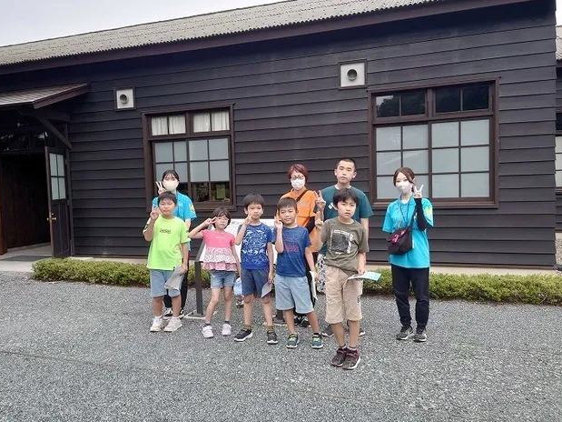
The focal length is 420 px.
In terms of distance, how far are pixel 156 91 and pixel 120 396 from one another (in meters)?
5.93

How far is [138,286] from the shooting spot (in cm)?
569

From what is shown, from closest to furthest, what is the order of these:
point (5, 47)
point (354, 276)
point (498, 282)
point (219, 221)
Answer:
point (354, 276)
point (219, 221)
point (498, 282)
point (5, 47)

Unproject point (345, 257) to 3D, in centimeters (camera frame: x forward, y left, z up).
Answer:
(317, -49, -35)

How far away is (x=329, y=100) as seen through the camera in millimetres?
6586

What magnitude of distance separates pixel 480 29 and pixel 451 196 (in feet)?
7.78

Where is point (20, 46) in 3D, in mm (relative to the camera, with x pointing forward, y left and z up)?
(10931, 6995, 4399)

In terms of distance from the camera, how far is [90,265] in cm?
605

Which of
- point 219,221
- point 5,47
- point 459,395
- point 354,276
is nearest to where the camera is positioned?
point 459,395

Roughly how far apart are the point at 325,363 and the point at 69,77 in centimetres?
746

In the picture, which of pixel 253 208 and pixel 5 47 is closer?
pixel 253 208

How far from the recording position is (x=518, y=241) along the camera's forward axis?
237 inches

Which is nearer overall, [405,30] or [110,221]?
[405,30]

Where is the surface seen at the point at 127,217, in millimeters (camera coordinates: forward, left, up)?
(7692, 2870, -126)

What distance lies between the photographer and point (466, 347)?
3.41 metres

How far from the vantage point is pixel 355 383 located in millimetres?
2818

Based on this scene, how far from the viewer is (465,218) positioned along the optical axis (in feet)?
20.4

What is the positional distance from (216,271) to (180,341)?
2.26ft

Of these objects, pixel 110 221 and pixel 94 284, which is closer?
pixel 94 284

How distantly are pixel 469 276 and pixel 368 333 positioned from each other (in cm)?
189

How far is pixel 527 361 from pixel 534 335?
644mm

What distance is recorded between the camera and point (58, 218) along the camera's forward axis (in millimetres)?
7540

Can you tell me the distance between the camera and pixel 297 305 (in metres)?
3.46
